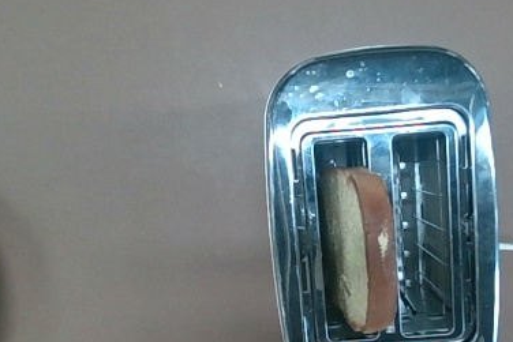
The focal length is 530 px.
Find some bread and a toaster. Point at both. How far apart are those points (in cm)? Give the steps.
Bread: pixel (359, 217), depth: about 31.2 cm
Toaster: pixel (399, 112), depth: about 34.5 cm
Offset in the image plane: about 7.7 cm
Depth offset = 34.5 - 31.2 = 3.3 cm
Total distance = sqrt(offset in the image plane^2 + depth offset^2) = sqrt(7.7^2 + 3.3^2) = 8.4 cm
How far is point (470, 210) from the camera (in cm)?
35.9
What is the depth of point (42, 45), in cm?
52.0
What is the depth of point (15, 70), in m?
0.524
